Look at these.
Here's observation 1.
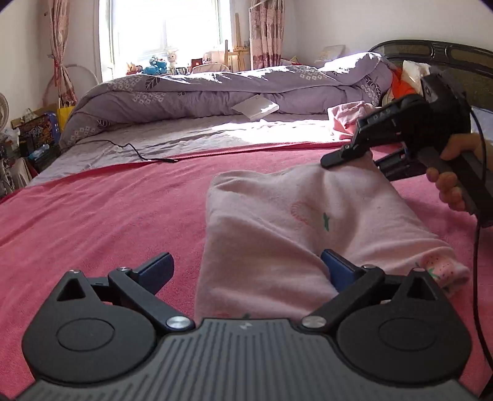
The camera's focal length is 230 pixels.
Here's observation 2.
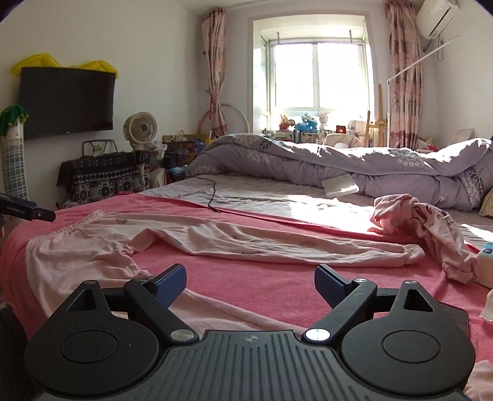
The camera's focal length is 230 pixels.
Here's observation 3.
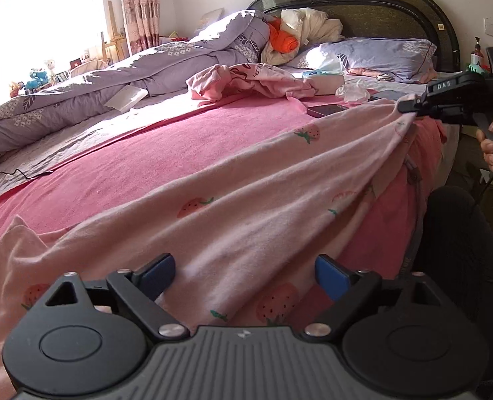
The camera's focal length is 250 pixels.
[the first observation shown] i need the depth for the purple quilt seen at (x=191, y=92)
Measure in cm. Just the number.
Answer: 85.5
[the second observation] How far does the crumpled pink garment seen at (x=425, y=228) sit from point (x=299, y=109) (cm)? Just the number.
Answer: 299.1
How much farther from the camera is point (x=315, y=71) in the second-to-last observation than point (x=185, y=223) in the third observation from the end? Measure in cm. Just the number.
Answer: 244.5
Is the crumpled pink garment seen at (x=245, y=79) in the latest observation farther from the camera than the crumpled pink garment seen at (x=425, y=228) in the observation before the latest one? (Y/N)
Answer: Y.
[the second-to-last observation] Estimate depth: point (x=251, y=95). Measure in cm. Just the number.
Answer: 249.8
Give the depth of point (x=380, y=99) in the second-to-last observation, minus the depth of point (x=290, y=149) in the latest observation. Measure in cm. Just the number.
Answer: 171.3
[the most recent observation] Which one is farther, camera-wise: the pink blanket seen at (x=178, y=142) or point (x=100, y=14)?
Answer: point (x=100, y=14)
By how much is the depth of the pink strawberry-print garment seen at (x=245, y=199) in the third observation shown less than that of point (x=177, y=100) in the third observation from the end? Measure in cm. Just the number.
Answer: 65.0
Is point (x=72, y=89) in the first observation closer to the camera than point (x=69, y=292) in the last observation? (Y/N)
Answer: N.
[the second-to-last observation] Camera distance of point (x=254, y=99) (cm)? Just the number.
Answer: 252.7
